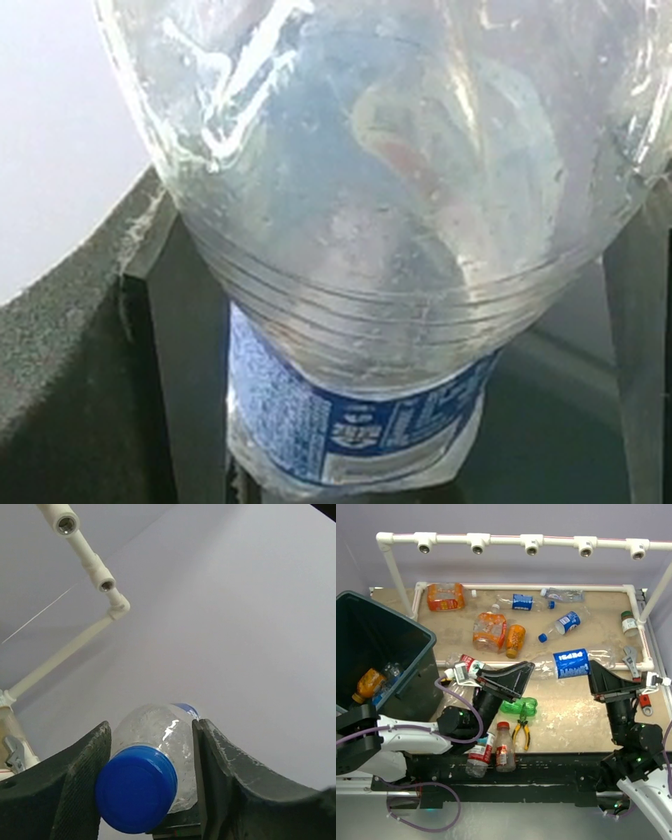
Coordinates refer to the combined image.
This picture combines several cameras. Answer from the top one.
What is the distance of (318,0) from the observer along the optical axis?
98 mm

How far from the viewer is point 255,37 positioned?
10.0 centimetres

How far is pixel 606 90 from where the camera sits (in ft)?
0.33

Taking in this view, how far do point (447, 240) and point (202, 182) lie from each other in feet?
0.08

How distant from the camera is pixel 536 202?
0.10m

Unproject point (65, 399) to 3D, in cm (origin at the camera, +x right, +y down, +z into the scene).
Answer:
(-2.1, 1.2, 8.3)

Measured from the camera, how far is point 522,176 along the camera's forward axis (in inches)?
4.01

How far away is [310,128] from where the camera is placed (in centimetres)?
10.0

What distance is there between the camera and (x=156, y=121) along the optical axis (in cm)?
10.7

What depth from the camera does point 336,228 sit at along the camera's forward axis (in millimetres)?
104

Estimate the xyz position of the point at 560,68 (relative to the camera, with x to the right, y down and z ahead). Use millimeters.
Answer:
(21, -17, 100)

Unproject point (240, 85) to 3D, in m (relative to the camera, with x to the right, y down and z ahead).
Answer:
(-0.009, -0.015, 0.101)

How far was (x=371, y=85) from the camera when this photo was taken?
0.10m
